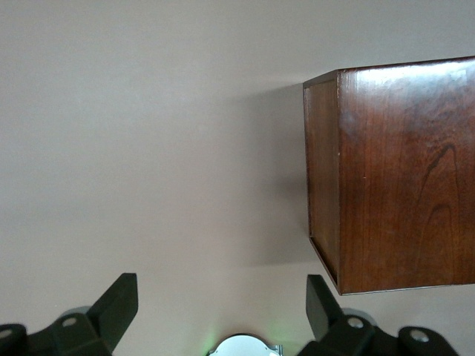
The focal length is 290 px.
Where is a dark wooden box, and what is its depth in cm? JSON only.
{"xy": [390, 129], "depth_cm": 40.1}
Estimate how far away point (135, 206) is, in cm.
65.5
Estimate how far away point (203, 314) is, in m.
0.725
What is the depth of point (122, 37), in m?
0.568
